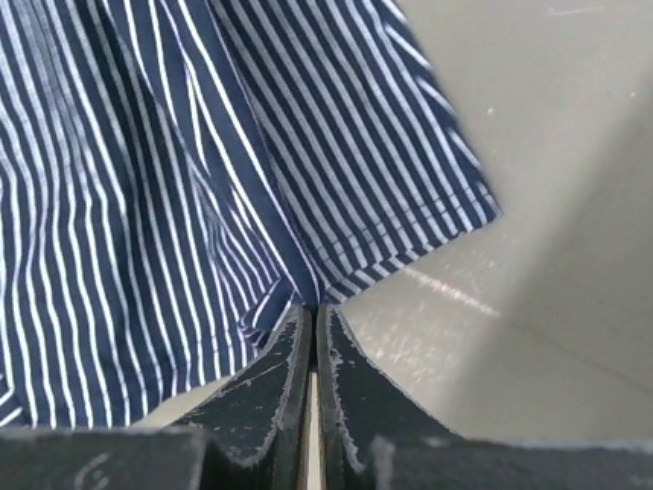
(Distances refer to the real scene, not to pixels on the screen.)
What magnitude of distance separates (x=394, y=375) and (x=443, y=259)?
5.3 cm

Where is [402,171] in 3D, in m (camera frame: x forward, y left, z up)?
(0.234, -0.030, 0.029)

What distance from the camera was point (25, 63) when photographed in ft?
0.74

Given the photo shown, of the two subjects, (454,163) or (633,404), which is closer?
(454,163)

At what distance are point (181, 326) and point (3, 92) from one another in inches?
4.46

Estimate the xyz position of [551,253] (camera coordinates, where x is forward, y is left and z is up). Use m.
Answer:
(0.243, -0.092, -0.003)

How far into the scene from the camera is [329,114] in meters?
0.23

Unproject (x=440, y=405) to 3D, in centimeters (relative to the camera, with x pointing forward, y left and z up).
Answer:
(25.3, -4.8, -6.8)

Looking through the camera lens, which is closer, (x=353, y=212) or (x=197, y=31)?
(x=197, y=31)

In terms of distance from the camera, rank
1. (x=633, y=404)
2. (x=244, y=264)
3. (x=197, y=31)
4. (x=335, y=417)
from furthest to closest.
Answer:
(x=633, y=404) > (x=244, y=264) > (x=197, y=31) > (x=335, y=417)

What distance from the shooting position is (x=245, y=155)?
0.22m

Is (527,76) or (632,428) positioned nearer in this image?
(527,76)

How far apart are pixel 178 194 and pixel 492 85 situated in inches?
5.12

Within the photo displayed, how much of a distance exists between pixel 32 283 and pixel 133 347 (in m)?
0.05

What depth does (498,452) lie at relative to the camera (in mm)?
34

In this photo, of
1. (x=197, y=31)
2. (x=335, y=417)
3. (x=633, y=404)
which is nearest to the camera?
(x=335, y=417)

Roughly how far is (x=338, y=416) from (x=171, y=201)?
16.9 cm

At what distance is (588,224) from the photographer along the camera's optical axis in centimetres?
24.1

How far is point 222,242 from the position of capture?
0.762ft

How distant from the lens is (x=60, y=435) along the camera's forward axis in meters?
0.04

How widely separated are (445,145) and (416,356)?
88mm

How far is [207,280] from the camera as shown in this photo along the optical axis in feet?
0.78

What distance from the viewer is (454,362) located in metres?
0.25
